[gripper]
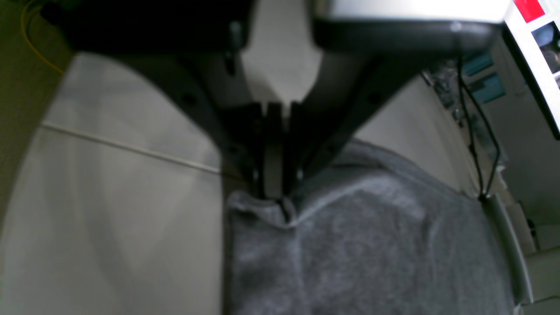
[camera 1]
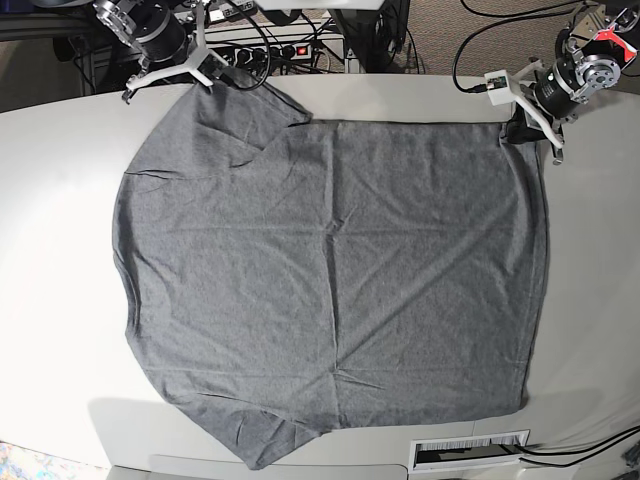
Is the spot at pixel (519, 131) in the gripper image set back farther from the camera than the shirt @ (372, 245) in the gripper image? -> yes
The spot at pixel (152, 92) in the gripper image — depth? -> 4.0 inches
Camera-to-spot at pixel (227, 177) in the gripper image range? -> 4.3 inches
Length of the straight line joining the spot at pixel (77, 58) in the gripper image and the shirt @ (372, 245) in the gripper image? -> 7.2 inches
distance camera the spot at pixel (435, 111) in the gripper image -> 22.4 inches
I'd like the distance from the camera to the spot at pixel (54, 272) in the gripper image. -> 2.5 inches
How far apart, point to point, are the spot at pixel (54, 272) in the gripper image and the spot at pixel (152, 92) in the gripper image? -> 2.8 inches
